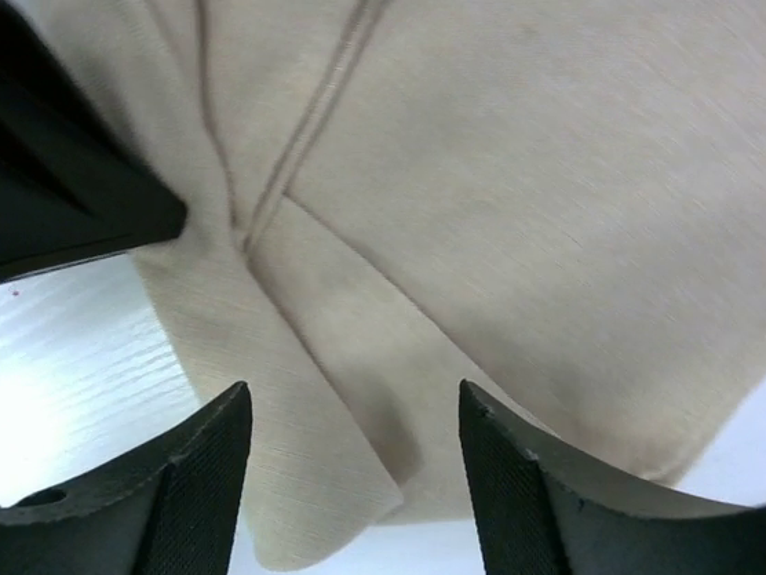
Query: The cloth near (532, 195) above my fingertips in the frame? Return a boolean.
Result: true
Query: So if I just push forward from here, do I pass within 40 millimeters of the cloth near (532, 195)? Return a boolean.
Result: false
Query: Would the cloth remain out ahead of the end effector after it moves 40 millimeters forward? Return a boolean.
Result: true
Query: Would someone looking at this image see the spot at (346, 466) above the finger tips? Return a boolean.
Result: false
